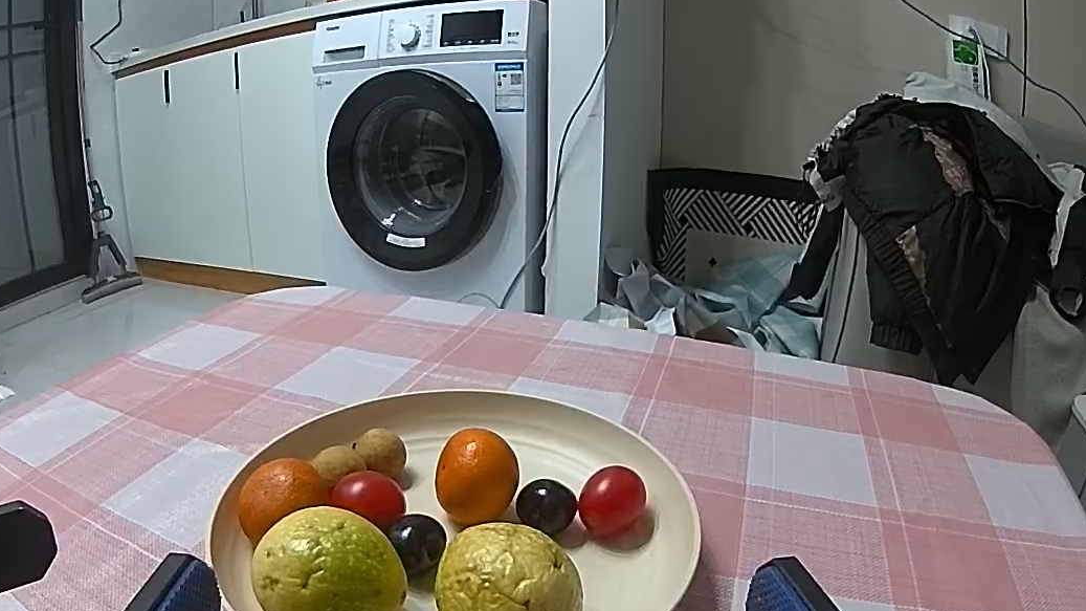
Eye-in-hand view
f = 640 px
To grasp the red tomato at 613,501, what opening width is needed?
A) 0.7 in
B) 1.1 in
B) 1.1 in
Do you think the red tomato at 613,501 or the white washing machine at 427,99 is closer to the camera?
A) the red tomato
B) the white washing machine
A) the red tomato
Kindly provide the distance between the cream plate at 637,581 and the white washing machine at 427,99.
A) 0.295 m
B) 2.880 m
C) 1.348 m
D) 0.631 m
C) 1.348 m
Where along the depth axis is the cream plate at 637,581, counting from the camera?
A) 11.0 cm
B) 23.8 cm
B) 23.8 cm
